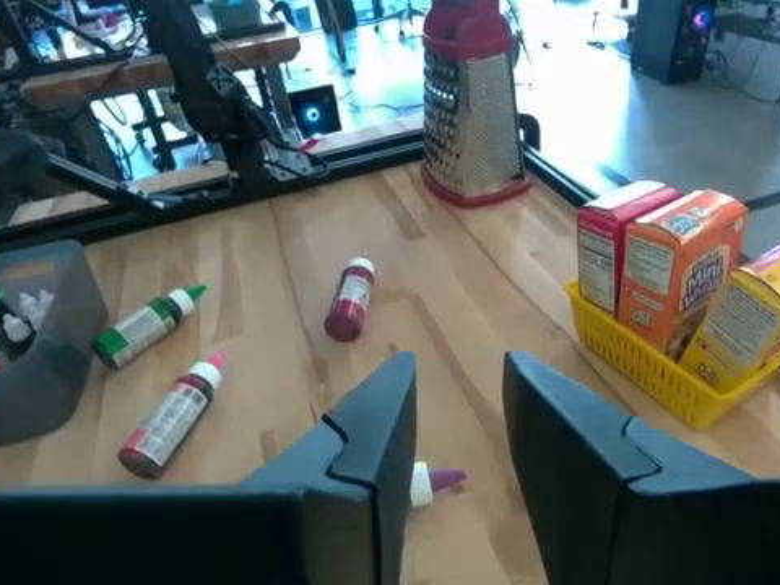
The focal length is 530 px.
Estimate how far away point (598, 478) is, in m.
0.064
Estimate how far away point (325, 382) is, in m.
0.460
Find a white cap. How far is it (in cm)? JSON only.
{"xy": [17, 327], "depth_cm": 50.3}
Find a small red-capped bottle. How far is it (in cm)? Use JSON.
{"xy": [150, 447], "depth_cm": 38.5}
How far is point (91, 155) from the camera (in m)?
1.605
